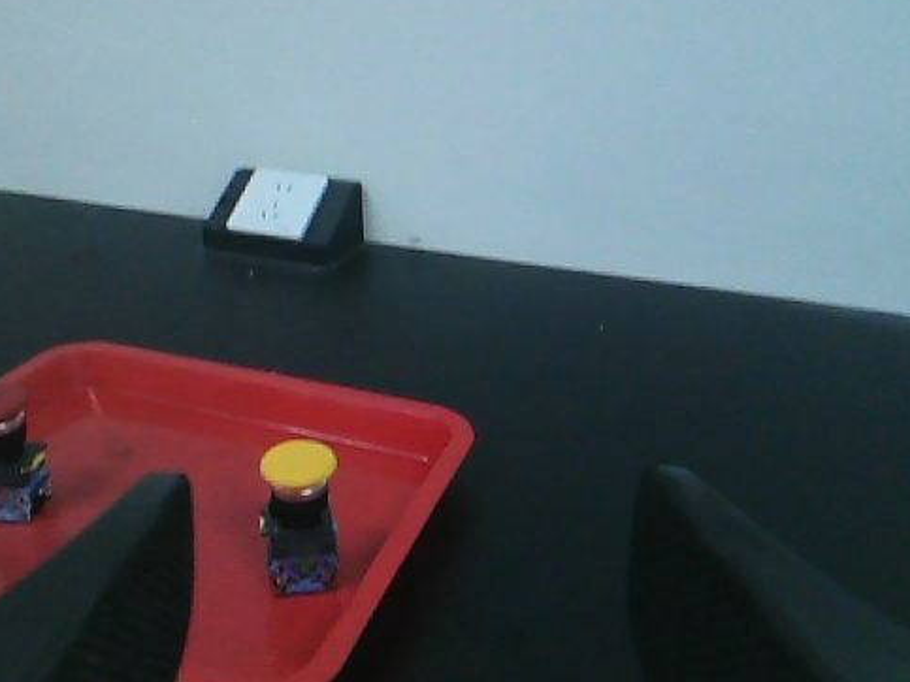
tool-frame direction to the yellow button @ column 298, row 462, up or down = down
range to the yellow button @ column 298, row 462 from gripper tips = 0.361m
